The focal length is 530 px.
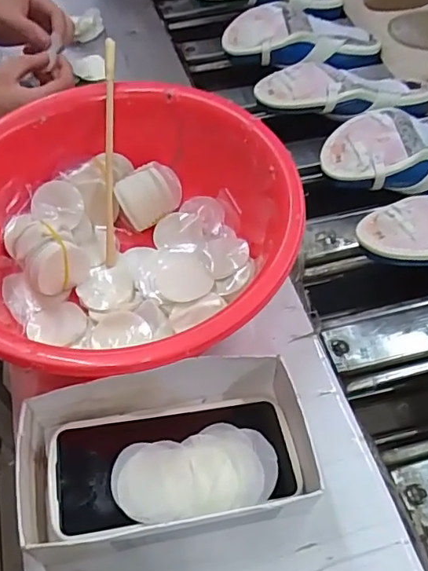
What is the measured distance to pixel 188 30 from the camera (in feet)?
2.777

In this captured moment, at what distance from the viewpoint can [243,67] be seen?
2.520 feet

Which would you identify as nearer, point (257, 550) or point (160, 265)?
point (257, 550)

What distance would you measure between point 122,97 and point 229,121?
0.344ft

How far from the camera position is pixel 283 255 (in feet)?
1.190

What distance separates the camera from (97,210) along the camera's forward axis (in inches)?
19.35

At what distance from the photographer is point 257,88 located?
655 mm

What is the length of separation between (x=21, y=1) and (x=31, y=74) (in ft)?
0.351

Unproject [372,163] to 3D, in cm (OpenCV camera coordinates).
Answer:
(16.5, -12.7, 55.5)

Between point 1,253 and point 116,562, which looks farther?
point 1,253

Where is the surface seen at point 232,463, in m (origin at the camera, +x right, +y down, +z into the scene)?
(0.013, 0.120, 0.355)

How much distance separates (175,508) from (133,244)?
0.244 m

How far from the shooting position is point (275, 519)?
364 millimetres

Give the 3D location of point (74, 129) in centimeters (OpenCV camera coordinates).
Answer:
(-13.1, -14.7, 49.8)

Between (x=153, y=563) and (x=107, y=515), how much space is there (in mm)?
48

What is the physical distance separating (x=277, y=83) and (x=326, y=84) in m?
0.058

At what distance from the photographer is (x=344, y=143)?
22.53 inches

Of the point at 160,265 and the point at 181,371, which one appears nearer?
the point at 181,371

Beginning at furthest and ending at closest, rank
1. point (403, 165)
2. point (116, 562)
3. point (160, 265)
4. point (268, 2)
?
point (268, 2)
point (403, 165)
point (160, 265)
point (116, 562)

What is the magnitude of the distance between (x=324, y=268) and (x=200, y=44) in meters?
0.432

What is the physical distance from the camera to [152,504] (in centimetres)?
34.3

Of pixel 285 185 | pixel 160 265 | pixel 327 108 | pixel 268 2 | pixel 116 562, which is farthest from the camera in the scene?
pixel 268 2

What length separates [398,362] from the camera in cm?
48.4
